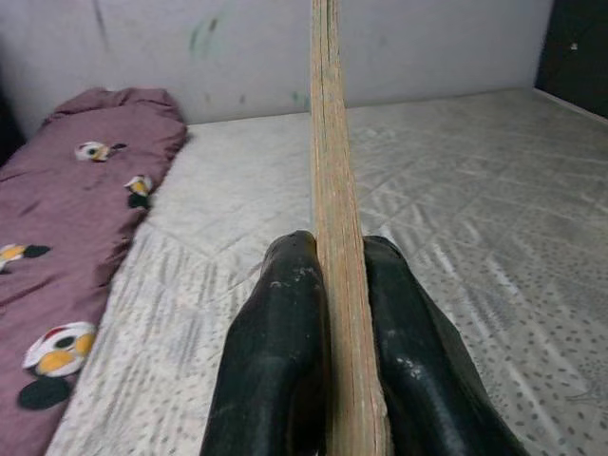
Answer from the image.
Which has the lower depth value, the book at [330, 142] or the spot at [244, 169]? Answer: The book at [330, 142]
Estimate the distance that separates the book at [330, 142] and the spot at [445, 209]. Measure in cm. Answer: 71.9 cm
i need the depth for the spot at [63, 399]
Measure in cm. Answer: 47.9 cm
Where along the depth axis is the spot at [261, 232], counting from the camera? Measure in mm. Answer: 755 mm
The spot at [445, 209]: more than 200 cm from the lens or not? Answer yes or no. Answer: No
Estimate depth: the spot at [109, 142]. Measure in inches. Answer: 44.4 in
